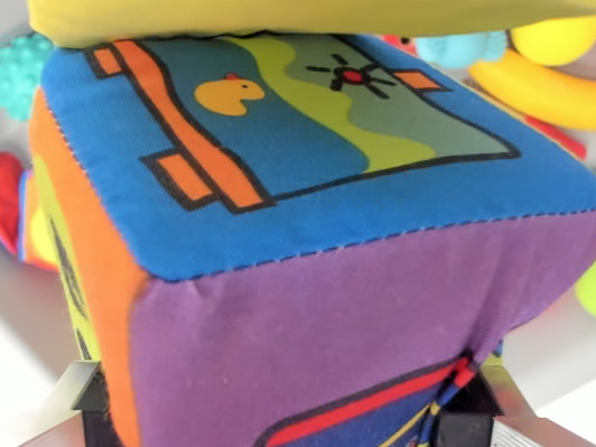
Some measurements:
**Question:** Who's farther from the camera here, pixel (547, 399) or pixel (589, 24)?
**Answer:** Pixel (547, 399)

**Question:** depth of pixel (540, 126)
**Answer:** 45.8 cm

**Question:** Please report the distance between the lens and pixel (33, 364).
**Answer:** 42.9 cm

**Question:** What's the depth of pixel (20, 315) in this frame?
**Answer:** 43.5 cm

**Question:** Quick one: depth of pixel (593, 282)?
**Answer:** 44.4 cm

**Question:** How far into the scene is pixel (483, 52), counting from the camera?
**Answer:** 42.0 cm

